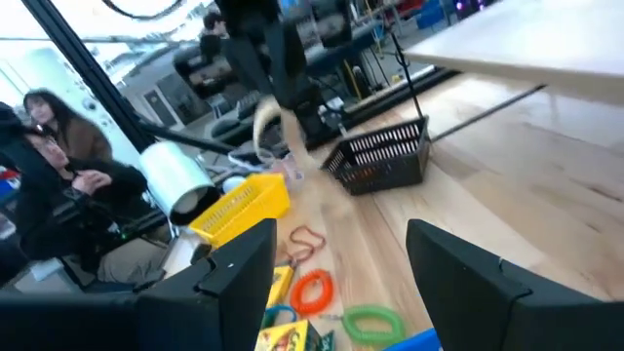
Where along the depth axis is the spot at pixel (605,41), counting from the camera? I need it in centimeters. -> 19.9 centimeters.
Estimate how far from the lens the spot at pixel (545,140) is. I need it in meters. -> 0.381 meters.
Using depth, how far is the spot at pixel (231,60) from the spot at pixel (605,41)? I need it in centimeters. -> 29.2 centimeters.
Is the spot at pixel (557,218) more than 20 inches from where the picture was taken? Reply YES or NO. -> NO.
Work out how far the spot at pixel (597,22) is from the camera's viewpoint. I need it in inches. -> 9.0 inches.
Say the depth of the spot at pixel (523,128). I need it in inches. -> 16.7 inches.
